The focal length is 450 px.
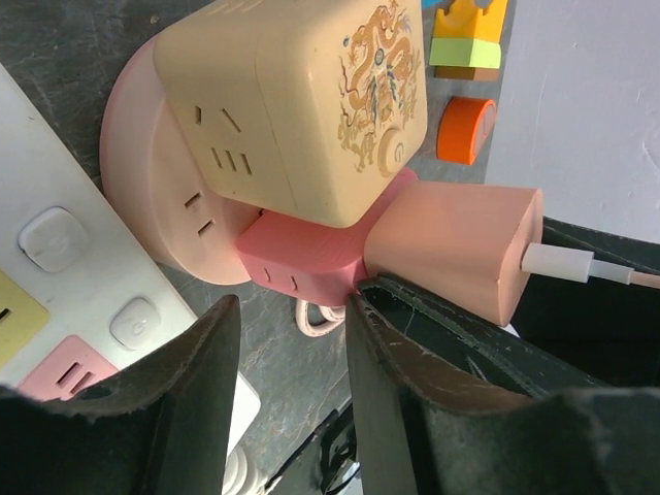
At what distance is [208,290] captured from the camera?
210 mm

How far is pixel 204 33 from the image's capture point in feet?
0.361

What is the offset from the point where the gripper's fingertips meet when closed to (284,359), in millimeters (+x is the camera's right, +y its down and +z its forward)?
(-17, 54, 141)

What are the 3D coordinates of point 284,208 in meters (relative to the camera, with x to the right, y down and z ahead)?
(-0.014, -0.012, 0.133)

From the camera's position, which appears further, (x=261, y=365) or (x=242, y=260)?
(x=261, y=365)

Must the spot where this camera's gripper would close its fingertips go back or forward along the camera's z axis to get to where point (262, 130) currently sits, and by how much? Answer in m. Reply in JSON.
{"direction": "back", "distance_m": 0.037}

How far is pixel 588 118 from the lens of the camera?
1.732ft

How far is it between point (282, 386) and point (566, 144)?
0.457 metres

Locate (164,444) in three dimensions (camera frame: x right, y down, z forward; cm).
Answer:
(-2.3, 2.7, 5.9)

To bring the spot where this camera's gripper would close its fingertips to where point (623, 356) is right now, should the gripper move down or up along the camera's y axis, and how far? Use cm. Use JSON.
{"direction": "down", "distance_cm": 1.9}

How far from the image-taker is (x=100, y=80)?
0.140 meters

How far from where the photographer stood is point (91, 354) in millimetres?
131

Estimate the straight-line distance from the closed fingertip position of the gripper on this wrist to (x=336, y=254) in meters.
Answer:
0.023

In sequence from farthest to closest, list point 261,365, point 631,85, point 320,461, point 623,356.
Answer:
point 631,85, point 320,461, point 261,365, point 623,356

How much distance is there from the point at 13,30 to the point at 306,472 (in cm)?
36.1

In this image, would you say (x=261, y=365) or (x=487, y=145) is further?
(x=487, y=145)

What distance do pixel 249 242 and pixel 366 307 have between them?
0.059 m

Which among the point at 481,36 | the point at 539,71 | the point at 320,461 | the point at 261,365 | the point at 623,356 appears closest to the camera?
the point at 623,356

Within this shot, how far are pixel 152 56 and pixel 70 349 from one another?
9.0 cm

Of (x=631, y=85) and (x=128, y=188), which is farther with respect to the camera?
(x=631, y=85)

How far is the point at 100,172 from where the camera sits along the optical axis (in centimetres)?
14.8

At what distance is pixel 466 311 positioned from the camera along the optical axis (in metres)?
0.132

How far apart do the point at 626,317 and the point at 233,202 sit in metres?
0.143

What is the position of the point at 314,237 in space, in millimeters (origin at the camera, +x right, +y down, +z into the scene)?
(-6, -3, 155)

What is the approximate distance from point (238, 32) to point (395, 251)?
0.243 feet

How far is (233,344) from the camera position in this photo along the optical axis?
0.123 m

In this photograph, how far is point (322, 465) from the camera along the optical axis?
389 mm
